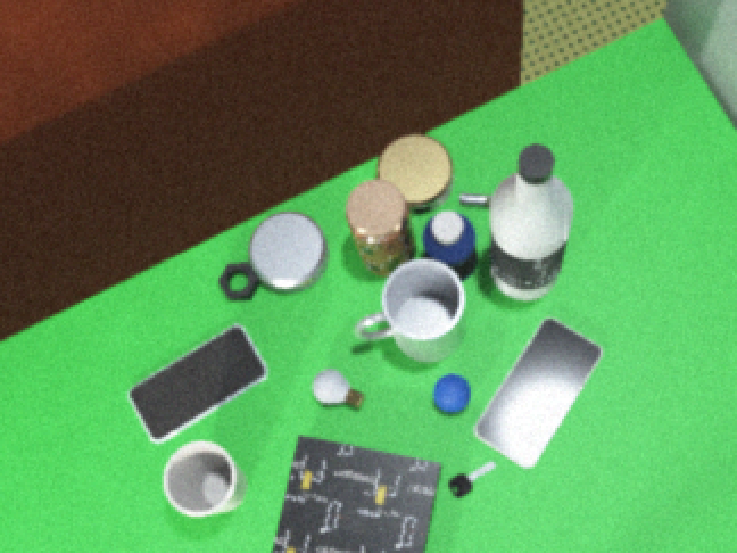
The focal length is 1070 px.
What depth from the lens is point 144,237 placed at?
1.918 meters

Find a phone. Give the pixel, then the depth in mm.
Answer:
(537,392), 1110 mm

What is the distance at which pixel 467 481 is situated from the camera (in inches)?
43.23

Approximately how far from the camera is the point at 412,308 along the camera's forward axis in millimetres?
1154

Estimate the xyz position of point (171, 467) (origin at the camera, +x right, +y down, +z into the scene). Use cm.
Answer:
(-19.0, 18.5, 104.5)

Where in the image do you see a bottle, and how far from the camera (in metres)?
[451, 242], 1.061 metres

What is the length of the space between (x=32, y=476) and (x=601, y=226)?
0.666 m

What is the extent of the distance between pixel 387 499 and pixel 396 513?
1.6 cm

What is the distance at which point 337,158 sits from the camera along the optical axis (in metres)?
1.983

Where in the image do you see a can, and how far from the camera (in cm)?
(417, 171), 116.4 cm

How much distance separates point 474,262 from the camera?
113.4 cm

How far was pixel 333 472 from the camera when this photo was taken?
1.084 meters

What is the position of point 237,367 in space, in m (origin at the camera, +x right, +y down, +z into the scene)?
(-0.140, 0.097, 1.154)

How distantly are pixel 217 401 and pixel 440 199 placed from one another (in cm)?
32.2

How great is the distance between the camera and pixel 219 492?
112.3cm

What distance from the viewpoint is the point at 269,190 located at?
197.3cm

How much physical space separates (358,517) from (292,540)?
0.227 feet
